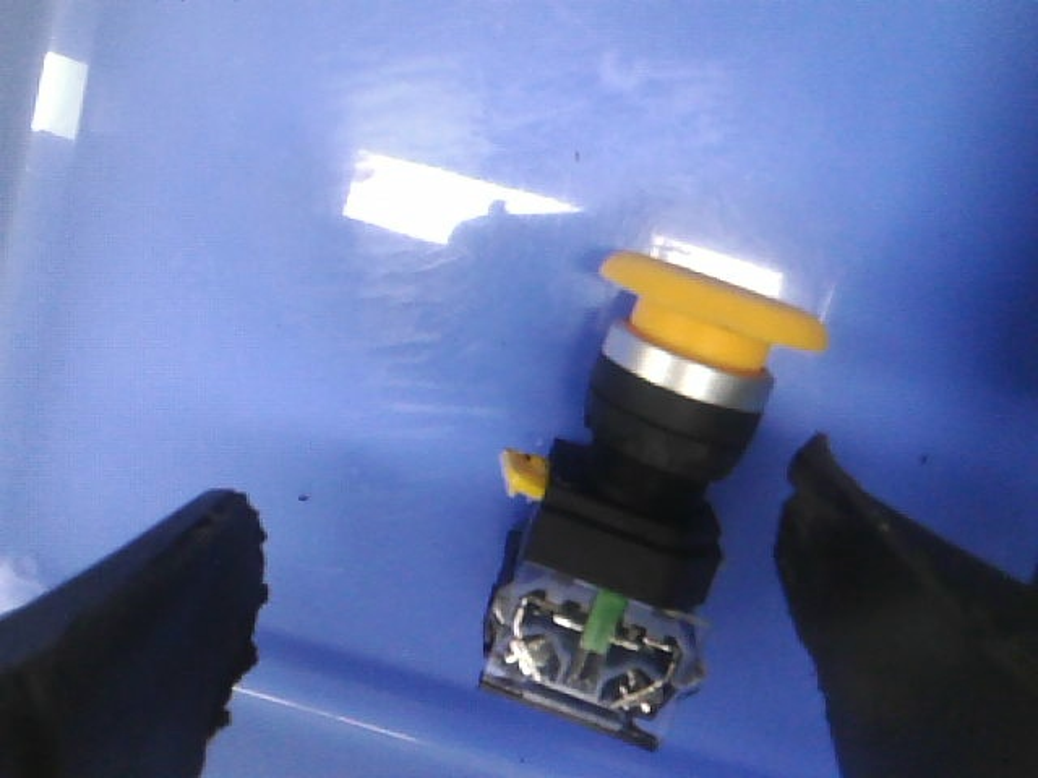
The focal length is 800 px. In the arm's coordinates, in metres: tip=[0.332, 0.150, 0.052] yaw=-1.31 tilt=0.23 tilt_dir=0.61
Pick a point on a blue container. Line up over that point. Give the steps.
Blue container: pixel (325, 324)
Where the gripper would land: (524, 536)
Error right in the picture ~ -0.042 m
Error up in the picture ~ 0.031 m
Picture right, in the arm's axes = (cos(yaw), sin(yaw)) = (cos(-1.31), sin(-1.31)) = (0.258, -0.966)
Picture up, in the arm's axes = (-sin(yaw), cos(yaw)) = (0.966, 0.258)
Move = error right * picture right + error up * picture up = -0.042 * (0.258, -0.966) + 0.031 * (0.966, 0.258) = (0.019, 0.049) m
New position = tip + move = (0.332, 0.150) + (0.019, 0.049) = (0.351, 0.199) m
Distance to move = sqrt(0.019**2 + 0.049**2) = 0.053 m
Lined up before the move (within 0.02 m)? 0.053 >= 0.02, so no
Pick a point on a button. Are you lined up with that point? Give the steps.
Button: pixel (647, 503)
Where the gripper would land: (524, 536)
Error right in the picture ~ 0.021 m
Error up in the picture ~ 0.006 m
Picture right, in the arm's axes = (cos(yaw), sin(yaw)) = (cos(-1.31), sin(-1.31)) = (0.258, -0.966)
Picture up, in the arm's axes = (-sin(yaw), cos(yaw)) = (0.966, 0.258)
Move = error right * picture right + error up * picture up = 0.021 * (0.258, -0.966) + 0.006 * (0.966, 0.258) = (0.011, -0.019) m
New position = tip + move = (0.332, 0.150) + (0.011, -0.019) = (0.343, 0.131) m
Distance to move = sqrt(0.011**2 + (-0.019)**2) = 0.022 m
Lined up (within 0.02 m)? 0.022 >= 0.02, so no
